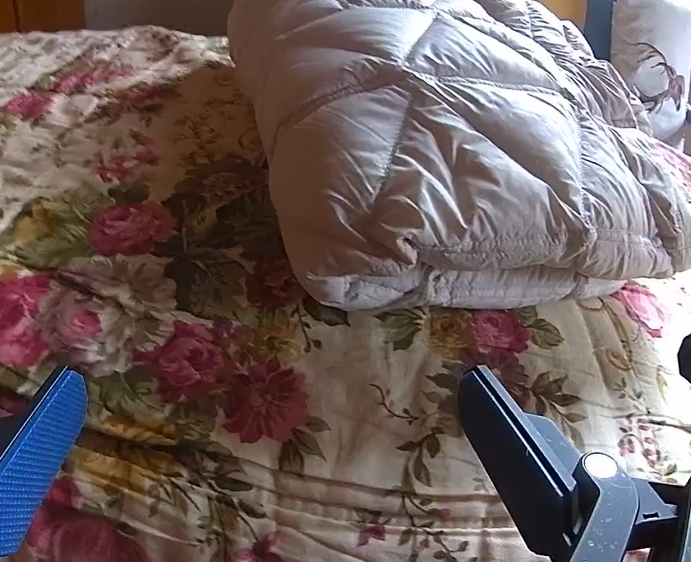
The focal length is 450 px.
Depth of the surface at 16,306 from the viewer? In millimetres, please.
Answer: That's 190 millimetres.
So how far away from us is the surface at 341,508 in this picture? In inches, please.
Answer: About 6.3 inches.
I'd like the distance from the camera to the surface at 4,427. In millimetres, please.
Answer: Approximately 72 millimetres.
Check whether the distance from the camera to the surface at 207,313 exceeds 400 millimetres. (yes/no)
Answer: no
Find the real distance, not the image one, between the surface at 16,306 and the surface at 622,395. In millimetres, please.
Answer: The distance is about 328 millimetres.
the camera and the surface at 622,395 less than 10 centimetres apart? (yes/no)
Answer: no
